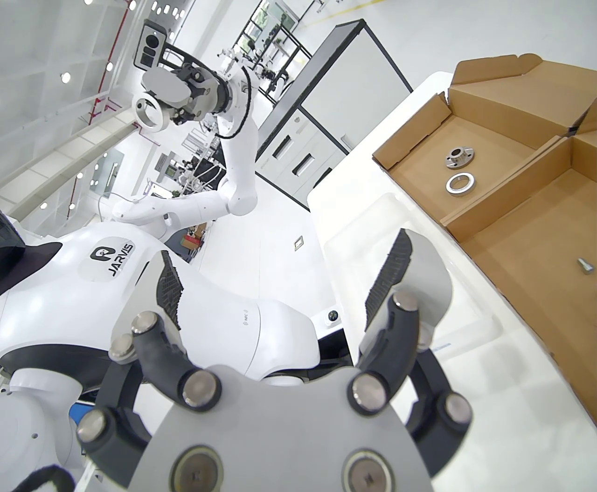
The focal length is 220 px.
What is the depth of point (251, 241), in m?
3.566
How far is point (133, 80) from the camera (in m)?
5.026
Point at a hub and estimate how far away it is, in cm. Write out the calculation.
Position in the image: (460, 156)
Edge pixels: (446, 157), (473, 157)
Apparent span = 473 − 446 = 27 px
Real span ≈ 5.2 cm
Distance = focal length × real span ÷ apparent span = 220 × 5.2 ÷ 27 = 42.4 cm
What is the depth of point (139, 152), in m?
5.515
